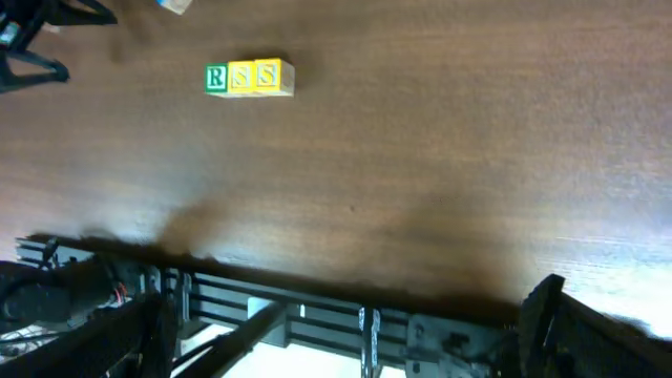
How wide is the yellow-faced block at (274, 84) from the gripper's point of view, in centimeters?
I'd say 3.8 centimeters.

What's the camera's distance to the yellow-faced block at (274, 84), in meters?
Depth: 0.337 meters.

